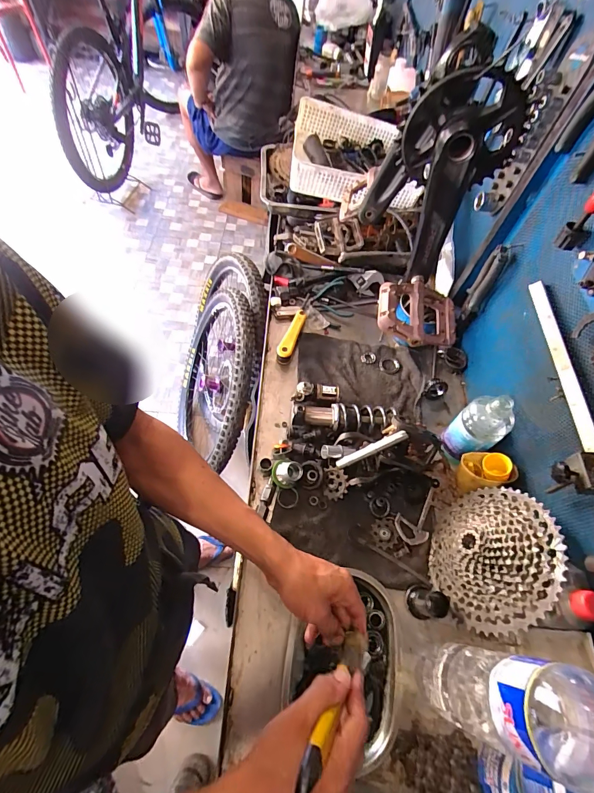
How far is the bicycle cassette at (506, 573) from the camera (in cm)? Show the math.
Edges: (497, 487), (497, 638)
Physical size ≈ 21.2 cm
Size in pixels = 638 - 487 = 151 px
Focal length ≈ 370 px
Distance from the camera = focal length × physical size / size in pixels = 370 × 21.2 / 151 = 51.9 cm
